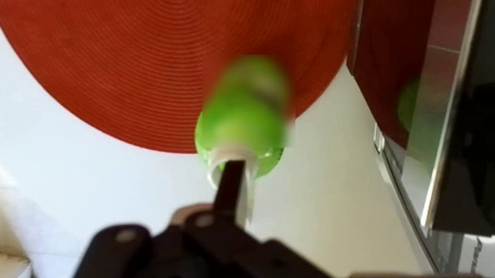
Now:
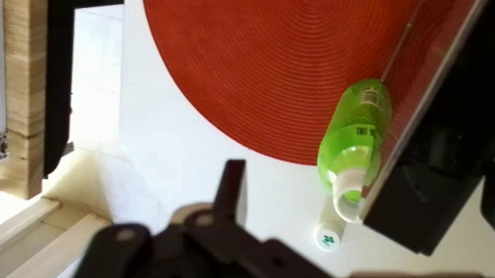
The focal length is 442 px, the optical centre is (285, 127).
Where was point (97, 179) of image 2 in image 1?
[1, 216]
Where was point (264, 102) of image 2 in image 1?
[147, 97]
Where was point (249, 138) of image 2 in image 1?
[139, 136]
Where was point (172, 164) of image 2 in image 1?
[61, 179]
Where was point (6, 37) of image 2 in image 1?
out of view
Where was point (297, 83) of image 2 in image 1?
[177, 72]
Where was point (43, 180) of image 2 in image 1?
out of view
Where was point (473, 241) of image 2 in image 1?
[373, 196]
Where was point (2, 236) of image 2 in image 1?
out of view
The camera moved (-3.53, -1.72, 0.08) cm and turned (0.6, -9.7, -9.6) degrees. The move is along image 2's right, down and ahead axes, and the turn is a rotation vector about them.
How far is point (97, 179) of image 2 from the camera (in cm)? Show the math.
In image 1: (1, 216)
Lens distortion: small
Without the rotation = (1, 216) rotated by (-0.6, 9.7, 9.6) degrees = (87, 174)
Shift in x = 87 − 97 = -10 px
Pixels from centre = 87 − 285 = -198 px
Depth = (focal length × move right − pixels from centre × move ahead) ÷ shift = (442 × (-3.53) − (-198) × 0.08) ÷ (-10) = (-1560.26 − (-15.84)) ÷ (-10) = -1544.42 ÷ (-10) = 154.4 cm
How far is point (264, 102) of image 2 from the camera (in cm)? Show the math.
In image 1: (147, 97)
Lens distortion: small
Without the rotation = (147, 97) rotated by (-0.6, 9.7, 9.6) degrees = (232, 87)
Shift in x = 232 − 264 = -32 px
Pixels from centre = 232 − 285 = -53 px
Depth = (focal length × move right − pixels from centre × move ahead) ÷ shift = (442 × (-3.53) − (-53) × 0.08) ÷ (-32) = (-1560.26 − (-4.24)) ÷ (-32) = -1556.02 ÷ (-32) = 48.6 cm
